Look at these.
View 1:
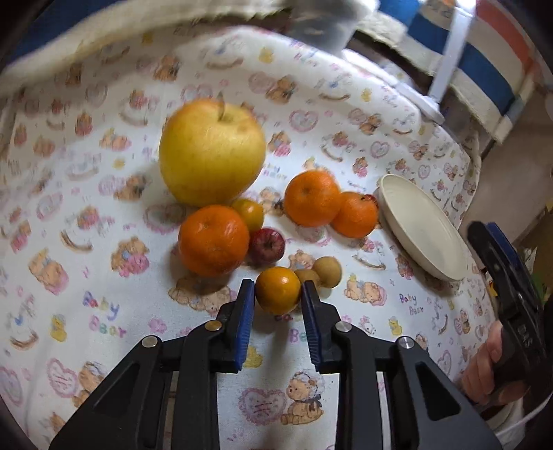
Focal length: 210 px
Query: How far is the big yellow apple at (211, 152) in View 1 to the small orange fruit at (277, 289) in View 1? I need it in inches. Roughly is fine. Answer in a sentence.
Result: The actual distance between the big yellow apple at (211, 152) in View 1 and the small orange fruit at (277, 289) in View 1 is close to 4 inches.
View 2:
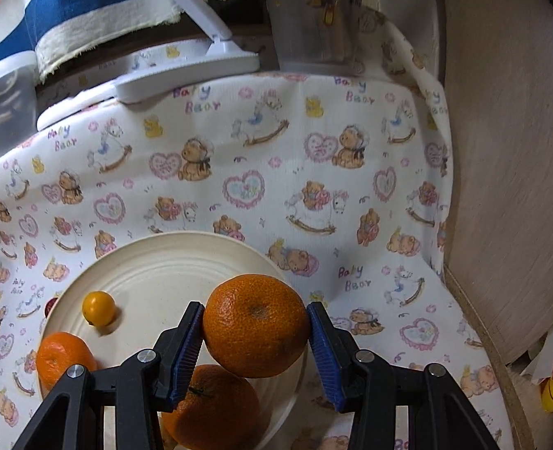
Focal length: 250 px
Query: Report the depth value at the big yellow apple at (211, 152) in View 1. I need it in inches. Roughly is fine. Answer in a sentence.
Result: The big yellow apple at (211, 152) in View 1 lies at roughly 5 inches from the camera.
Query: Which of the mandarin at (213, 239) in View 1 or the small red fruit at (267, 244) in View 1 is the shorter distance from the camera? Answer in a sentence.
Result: The nearer to the camera, of the mandarin at (213, 239) in View 1 and the small red fruit at (267, 244) in View 1, is the mandarin.
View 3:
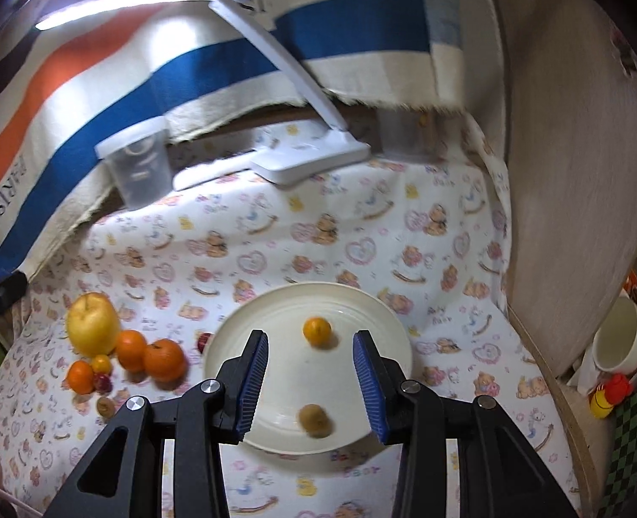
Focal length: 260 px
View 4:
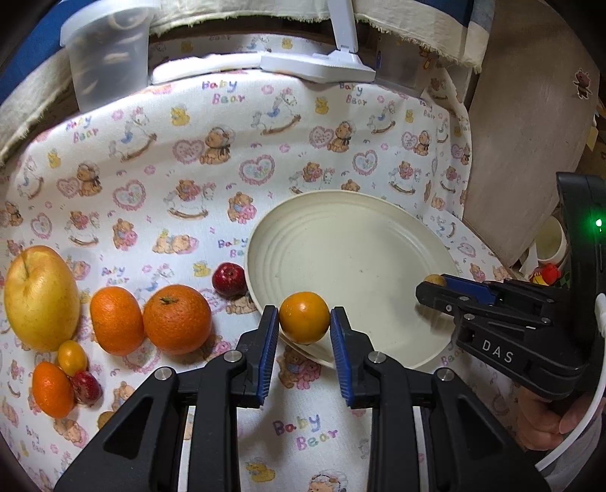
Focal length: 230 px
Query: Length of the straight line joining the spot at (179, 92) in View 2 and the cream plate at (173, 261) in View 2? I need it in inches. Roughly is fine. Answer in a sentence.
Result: The direct distance between the spot at (179, 92) in View 2 and the cream plate at (173, 261) in View 2 works out to 6 inches.
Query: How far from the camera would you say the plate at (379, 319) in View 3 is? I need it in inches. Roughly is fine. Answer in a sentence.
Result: The distance from the camera to the plate at (379, 319) in View 3 is 10 inches.
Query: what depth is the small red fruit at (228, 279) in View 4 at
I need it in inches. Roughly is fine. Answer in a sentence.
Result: The estimated depth of the small red fruit at (228, 279) in View 4 from the camera is 7 inches.
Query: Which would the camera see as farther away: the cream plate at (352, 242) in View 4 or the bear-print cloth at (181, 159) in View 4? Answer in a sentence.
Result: Measured from the camera, the farther of the cream plate at (352, 242) in View 4 and the bear-print cloth at (181, 159) in View 4 is the cream plate.
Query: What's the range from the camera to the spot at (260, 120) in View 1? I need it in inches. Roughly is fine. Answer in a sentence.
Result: In camera coordinates, the spot at (260, 120) in View 1 has a depth of 9 inches.
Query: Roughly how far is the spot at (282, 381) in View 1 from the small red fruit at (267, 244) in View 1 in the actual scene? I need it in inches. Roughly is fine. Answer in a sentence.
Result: A straight line from the spot at (282, 381) in View 1 to the small red fruit at (267, 244) in View 1 would be 4 inches long.
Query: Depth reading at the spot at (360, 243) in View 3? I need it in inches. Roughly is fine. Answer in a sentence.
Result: The distance from the camera to the spot at (360, 243) in View 3 is 12 inches.
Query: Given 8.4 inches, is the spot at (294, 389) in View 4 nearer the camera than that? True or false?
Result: true
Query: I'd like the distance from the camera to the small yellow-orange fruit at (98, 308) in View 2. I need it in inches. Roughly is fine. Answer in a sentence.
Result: The distance between the lens and the small yellow-orange fruit at (98, 308) in View 2 is 6 inches.
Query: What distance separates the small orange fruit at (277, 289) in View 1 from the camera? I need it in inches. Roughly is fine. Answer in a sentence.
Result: Judging by eye, the small orange fruit at (277, 289) in View 1 is 4 inches from the camera.
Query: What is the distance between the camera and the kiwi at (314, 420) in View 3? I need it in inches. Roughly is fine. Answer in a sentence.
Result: The range from the camera to the kiwi at (314, 420) in View 3 is 7 inches.
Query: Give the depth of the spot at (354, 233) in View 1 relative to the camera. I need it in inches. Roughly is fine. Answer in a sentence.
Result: The estimated depth of the spot at (354, 233) in View 1 from the camera is 8 inches.
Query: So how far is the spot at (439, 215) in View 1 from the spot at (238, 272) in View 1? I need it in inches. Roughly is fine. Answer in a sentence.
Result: The spot at (238, 272) in View 1 lies at a distance from the spot at (439, 215) in View 1 of about 14 inches.
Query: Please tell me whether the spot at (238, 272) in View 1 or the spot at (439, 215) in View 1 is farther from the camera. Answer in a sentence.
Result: Comparing the spot at (439, 215) in View 1 and the spot at (238, 272) in View 1, the more distant object is the spot at (439, 215) in View 1.
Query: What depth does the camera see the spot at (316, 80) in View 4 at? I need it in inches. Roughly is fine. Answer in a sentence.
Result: From the lens, the spot at (316, 80) in View 4 is about 7 inches away.
